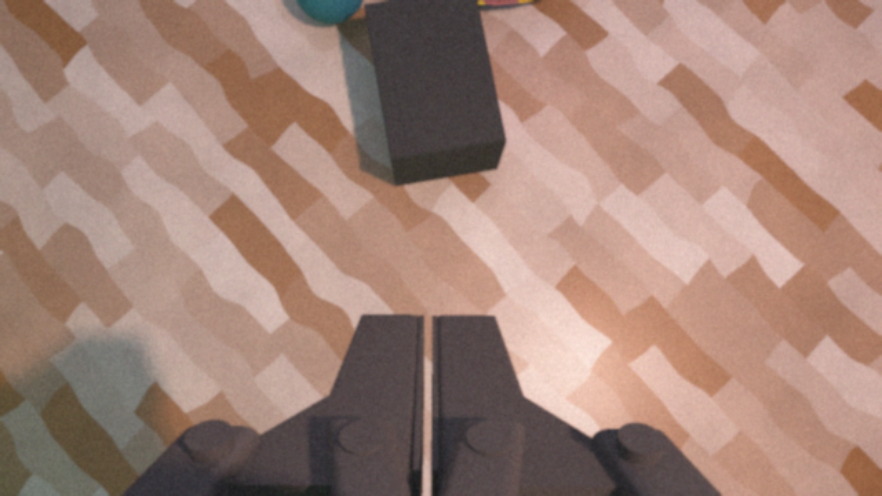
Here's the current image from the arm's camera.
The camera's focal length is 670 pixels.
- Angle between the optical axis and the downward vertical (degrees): 10 deg
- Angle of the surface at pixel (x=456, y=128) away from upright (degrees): 90 deg
